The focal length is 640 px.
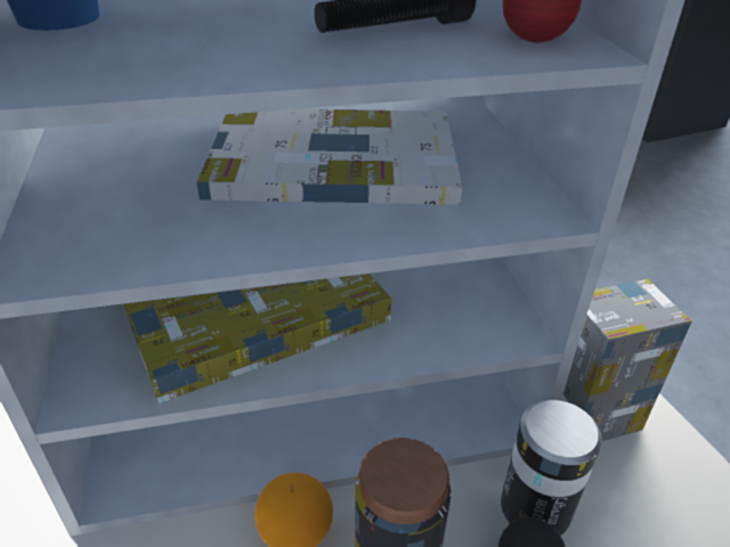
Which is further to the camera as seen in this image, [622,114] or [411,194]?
[411,194]

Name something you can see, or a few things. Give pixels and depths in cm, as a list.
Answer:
- box (624, 356): 58.3 cm
- can (550, 463): 51.0 cm
- book (333, 157): 54.3 cm
- jar (402, 496): 45.8 cm

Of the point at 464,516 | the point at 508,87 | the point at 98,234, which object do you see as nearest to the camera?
the point at 508,87

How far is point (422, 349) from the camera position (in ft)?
1.87

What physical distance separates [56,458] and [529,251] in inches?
16.63

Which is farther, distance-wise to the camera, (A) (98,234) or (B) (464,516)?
(B) (464,516)

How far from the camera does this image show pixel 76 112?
34.9 cm

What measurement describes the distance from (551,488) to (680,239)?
1.84 metres

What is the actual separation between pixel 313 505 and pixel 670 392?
132.0cm

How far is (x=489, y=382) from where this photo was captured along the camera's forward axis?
0.71 meters

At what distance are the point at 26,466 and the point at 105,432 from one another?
0.633 ft

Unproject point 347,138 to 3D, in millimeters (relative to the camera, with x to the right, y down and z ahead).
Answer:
(-16, -121, 572)

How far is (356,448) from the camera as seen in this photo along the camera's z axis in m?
0.64

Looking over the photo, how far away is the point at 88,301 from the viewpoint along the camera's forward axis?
0.43 meters

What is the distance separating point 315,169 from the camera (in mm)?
527

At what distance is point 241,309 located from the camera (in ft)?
1.85

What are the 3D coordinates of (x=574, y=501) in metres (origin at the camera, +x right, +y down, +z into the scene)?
(0.179, 0.196, 0.546)

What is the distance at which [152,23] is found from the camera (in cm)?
45.9
